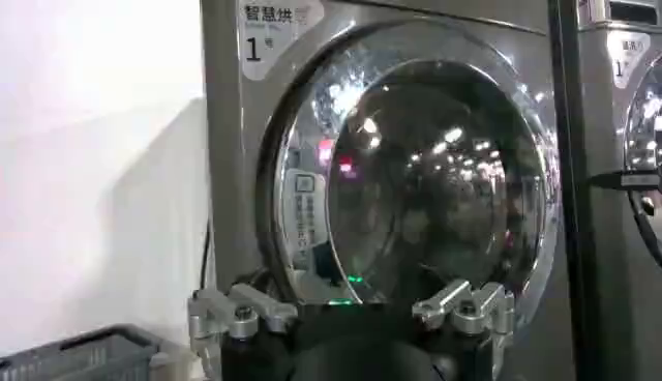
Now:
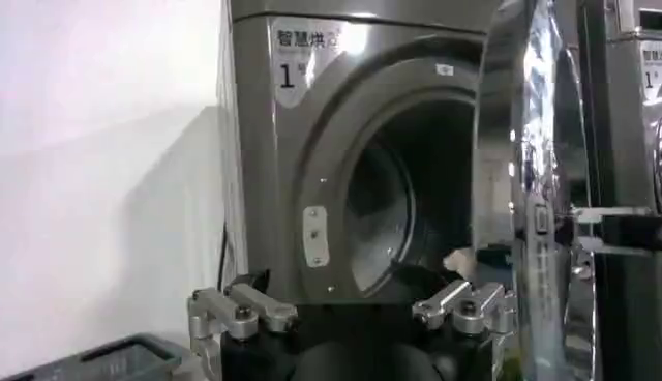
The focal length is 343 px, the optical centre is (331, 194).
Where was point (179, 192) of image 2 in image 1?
[164, 183]
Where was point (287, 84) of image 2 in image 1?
[253, 57]
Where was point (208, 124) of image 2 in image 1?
[193, 118]
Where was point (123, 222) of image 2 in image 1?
[107, 212]
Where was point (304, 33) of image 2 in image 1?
[272, 8]
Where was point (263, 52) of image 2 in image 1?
[232, 26]
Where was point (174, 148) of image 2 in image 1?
[160, 140]
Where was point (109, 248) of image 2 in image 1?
[92, 238]
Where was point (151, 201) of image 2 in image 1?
[136, 192]
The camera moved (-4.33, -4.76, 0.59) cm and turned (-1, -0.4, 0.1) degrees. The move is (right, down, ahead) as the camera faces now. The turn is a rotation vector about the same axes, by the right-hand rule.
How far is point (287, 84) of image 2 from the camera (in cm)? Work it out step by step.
Match in image 1: (253, 57)
Lens distortion: small
With the camera's turn undone = (253, 57) rotated by (1, 0.4, -0.1) degrees = (255, 50)
Shift in y = 50 - 84 = -34 px
Pixels from centre = 50 - 194 = -144 px
Depth = (focal length * move down - pixels from centre * move ahead) / shift = (343 * (-4.76) - (-144) * 0.59) / (-34) = (-1632.68 - (-84.96)) / (-34) = -1547.72 / (-34) = 45.5 cm
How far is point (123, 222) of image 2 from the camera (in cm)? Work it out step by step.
Match in image 1: (107, 212)
Lens distortion: small
With the camera's turn undone = (107, 212) rotated by (1, 0.4, -0.1) degrees = (111, 206)
Shift in y = 206 - 222 = -16 px
Pixels from centre = 206 - 194 = 12 px
Depth = (focal length * move down - pixels from centre * move ahead) / shift = (343 * (-4.76) - 12 * 0.59) / (-16) = (-1632.68 - 7.08) / (-16) = -1639.76 / (-16) = 102.5 cm
